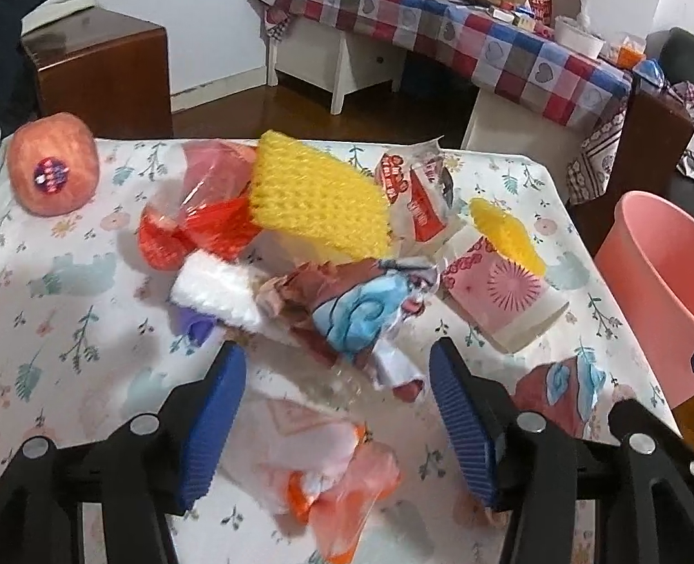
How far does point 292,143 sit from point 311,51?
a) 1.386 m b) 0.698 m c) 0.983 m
a)
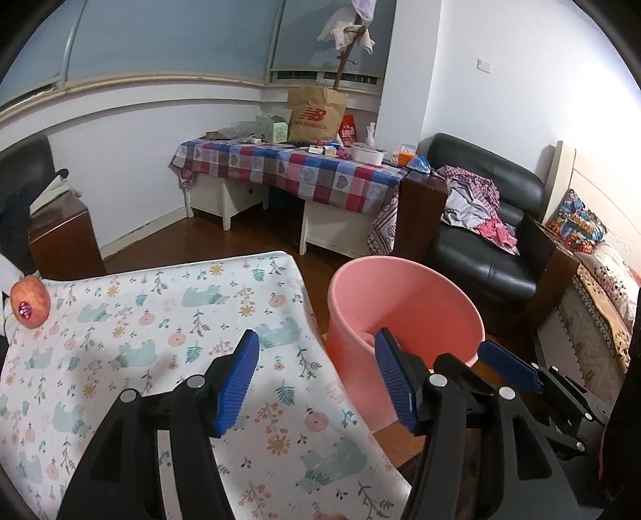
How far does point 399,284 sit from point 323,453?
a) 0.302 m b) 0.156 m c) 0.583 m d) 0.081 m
a)
